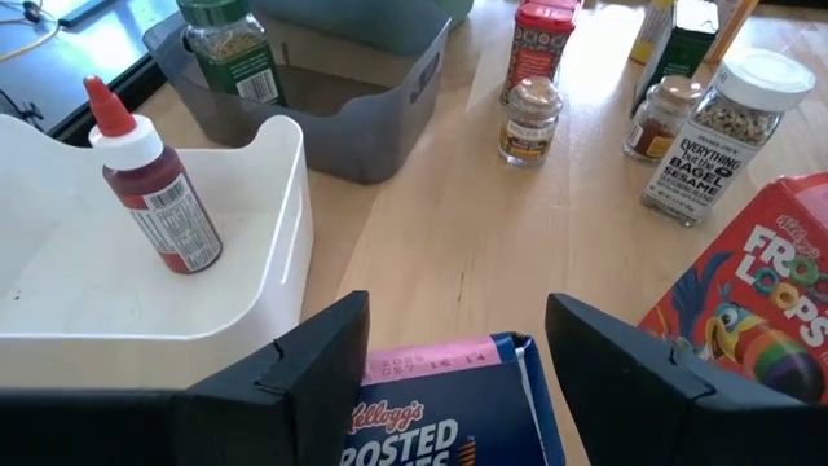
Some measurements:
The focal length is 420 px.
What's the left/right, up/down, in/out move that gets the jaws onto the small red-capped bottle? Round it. The move is 14cm to the left, 1cm up and 11cm forward.
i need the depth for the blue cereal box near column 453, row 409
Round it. The camera is 9cm from the blue cereal box.
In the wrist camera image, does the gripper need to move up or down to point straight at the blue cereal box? Needs to go down.
